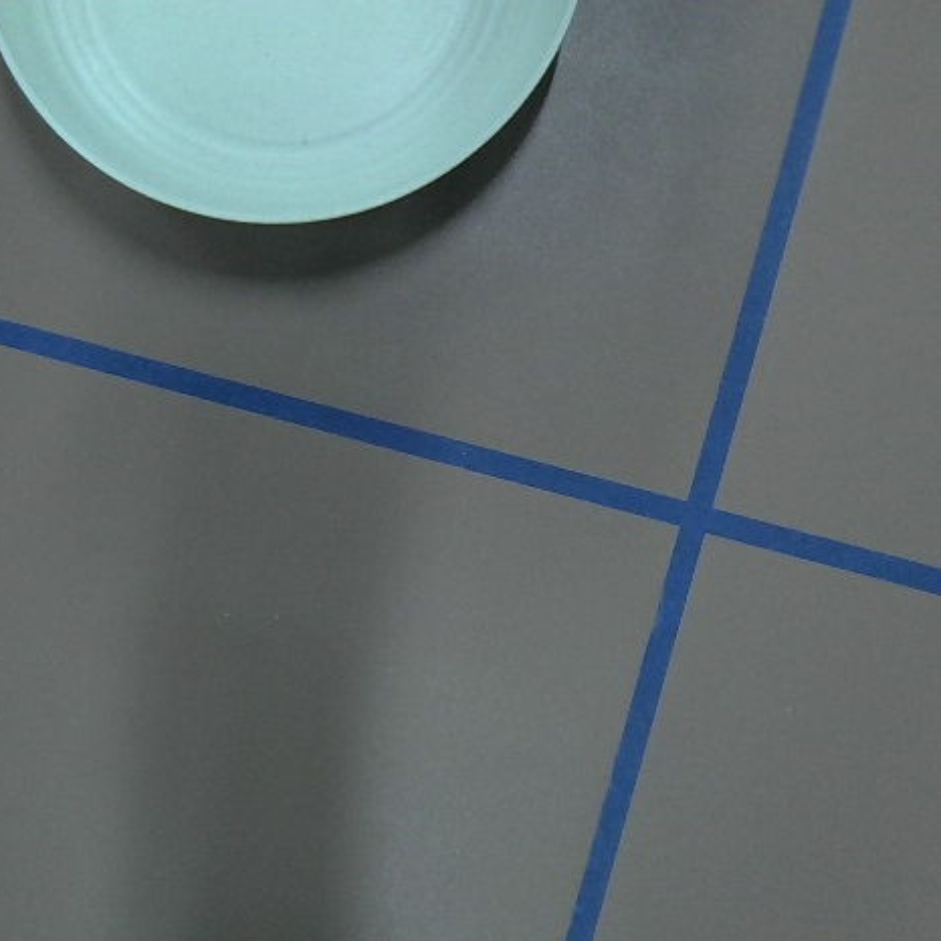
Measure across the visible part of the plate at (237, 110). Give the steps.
True size ~ 17.5 cm
Edge pixels: (37, 111), (515, 111)
Size in the image = 515 - 37 = 478 px
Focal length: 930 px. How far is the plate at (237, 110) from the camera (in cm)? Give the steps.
Distance from the camera = focal length * true size / size in the image = 930 * 17.5 / 478 = 34.0 cm
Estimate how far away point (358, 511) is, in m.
0.370
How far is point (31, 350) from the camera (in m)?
0.374
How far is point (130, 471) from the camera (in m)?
0.372
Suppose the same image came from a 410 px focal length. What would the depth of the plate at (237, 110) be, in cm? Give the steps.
Distance from the camera = focal length * true size / size in the image = 410 * 17.5 / 478 = 15.0 cm
